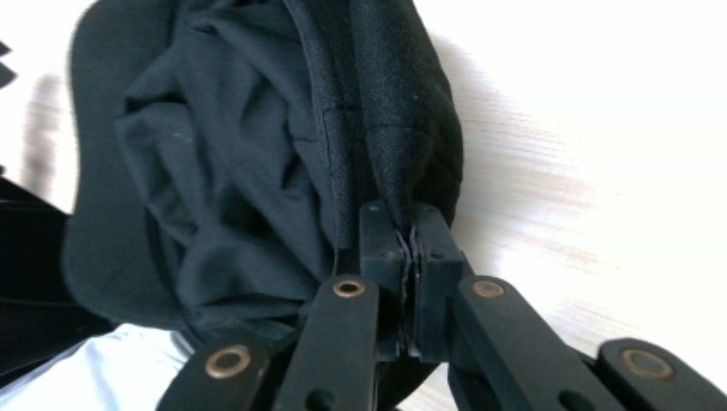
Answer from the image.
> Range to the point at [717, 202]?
13.0 centimeters
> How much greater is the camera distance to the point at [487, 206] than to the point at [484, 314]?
10.6 centimeters
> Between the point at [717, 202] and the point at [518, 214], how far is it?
6.5 centimeters
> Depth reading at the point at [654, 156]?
13.7 centimeters
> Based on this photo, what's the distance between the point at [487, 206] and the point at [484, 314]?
11.3 centimeters
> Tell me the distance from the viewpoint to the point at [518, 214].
16.4 centimeters
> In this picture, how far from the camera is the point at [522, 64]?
15.7 centimeters
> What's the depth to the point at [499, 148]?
16.5 centimeters
